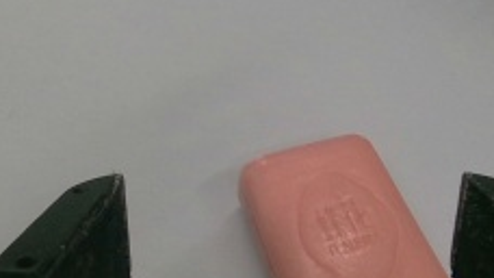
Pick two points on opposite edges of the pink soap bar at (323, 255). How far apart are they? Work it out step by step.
True span: about 5.0 cm
Edge pixels: (274, 275), (414, 221)
Span in the image = sqrt((414 - 274)^2 + (275 - 221)^2) = 150 px
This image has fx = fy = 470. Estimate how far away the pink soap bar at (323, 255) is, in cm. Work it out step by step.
Distance from the camera = focal length * true span / span in the image = 470 * 5.0 / 150 = 15.7 cm
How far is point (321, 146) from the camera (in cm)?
17.2
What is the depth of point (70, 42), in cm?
23.9
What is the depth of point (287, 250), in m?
0.150
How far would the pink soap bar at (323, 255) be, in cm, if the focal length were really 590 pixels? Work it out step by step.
Distance from the camera = focal length * true span / span in the image = 590 * 5.0 / 150 = 19.7 cm
